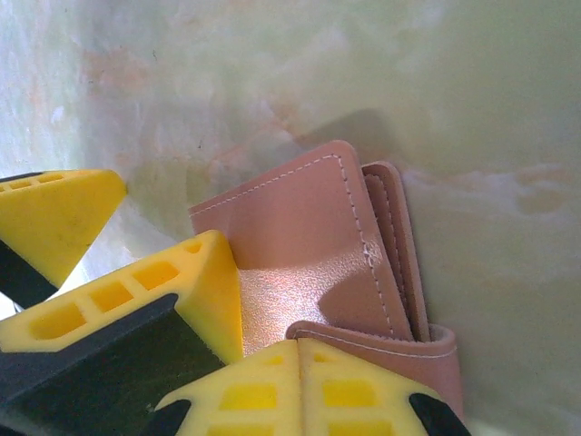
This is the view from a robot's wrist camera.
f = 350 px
Of the card holder at (300, 228) and the spot at pixel (475, 207), which sits deeper in the scene?
(a) the card holder at (300, 228)
(b) the spot at pixel (475, 207)
a
Work out how far the spot at pixel (418, 113) is from the camera's viewpoint.
(a) 0.13 m
(b) 0.08 m
b
Please identify which of the spot at pixel (357, 359) and the spot at pixel (270, 268) is nearest the camera.
(a) the spot at pixel (357, 359)
(b) the spot at pixel (270, 268)
a
what depth is the spot at pixel (228, 48) at
(a) 0.01 m
(b) 0.05 m
(c) 0.03 m
(d) 0.11 m
d
What's the range from the camera to the spot at pixel (432, 346)?
(a) 0.13 m
(b) 0.08 m
b
depth of the spot at pixel (341, 208)
(a) 0.04 m
(b) 0.06 m
(c) 0.09 m
c
